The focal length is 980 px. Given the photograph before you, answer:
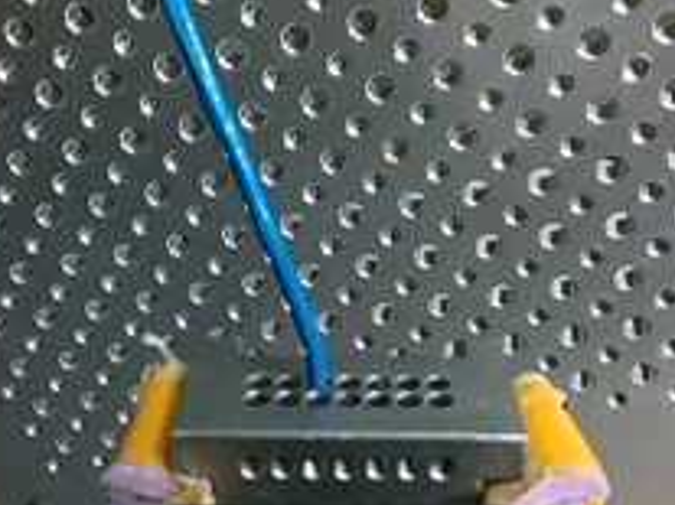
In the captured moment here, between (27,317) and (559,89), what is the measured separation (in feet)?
0.659

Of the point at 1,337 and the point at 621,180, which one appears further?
the point at 1,337

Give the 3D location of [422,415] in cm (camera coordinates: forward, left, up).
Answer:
(11.6, -1.0, -1.9)

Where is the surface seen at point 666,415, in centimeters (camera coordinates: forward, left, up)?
(34.1, -11.4, -5.7)

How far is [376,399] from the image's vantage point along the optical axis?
0.119m

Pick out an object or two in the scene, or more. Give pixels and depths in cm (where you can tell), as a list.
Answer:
- grey metal connector [350,457]: 11.4 cm
- blue cable [220,115]

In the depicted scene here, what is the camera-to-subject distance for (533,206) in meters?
0.302

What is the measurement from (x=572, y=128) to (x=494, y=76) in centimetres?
2.8

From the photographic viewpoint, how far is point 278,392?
0.394ft

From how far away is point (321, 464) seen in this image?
0.115 metres

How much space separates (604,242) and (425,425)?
0.674ft

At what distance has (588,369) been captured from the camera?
1.094 ft

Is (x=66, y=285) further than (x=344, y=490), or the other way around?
(x=66, y=285)

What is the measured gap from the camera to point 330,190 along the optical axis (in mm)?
307

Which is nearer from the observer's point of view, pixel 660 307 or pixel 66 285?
pixel 660 307

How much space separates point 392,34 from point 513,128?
45 mm

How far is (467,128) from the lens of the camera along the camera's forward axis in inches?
11.57

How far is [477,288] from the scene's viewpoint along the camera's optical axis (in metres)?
0.321
